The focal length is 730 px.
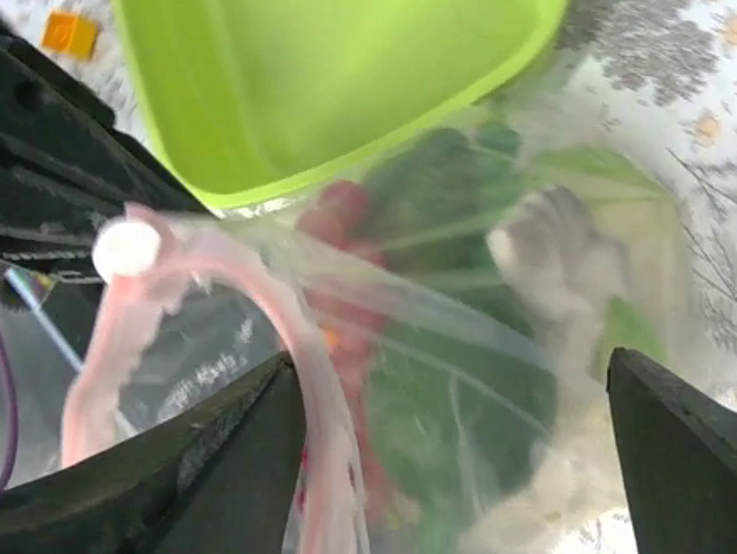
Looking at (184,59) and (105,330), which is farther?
(184,59)

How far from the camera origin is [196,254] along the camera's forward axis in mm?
200

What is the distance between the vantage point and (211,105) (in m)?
0.52

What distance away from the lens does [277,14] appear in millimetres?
536

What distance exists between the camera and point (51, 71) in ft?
0.77

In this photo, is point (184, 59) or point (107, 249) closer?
point (107, 249)

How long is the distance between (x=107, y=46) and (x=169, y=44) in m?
0.12

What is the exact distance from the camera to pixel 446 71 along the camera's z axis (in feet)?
1.53

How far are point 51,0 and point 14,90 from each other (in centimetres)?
52.2

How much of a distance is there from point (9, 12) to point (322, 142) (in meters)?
0.35

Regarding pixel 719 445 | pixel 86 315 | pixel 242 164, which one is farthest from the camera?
pixel 86 315

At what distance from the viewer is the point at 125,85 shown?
0.60 m

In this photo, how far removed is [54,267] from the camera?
0.25 m

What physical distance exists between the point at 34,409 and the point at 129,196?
461 millimetres

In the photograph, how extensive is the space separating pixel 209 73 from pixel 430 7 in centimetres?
16.7

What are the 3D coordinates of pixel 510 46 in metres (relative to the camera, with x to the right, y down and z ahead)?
(0.089, -0.144, 0.447)

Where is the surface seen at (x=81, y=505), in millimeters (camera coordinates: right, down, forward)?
(-27, 22, 74)

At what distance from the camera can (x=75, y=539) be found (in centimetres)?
6.5

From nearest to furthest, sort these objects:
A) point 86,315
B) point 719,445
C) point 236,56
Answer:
point 719,445
point 236,56
point 86,315

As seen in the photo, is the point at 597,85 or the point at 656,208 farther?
the point at 597,85

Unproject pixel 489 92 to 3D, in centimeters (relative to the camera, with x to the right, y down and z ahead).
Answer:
(6.4, -9.6, 37.4)

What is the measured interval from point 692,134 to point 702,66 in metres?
0.04

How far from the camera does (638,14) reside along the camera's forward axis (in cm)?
41.5
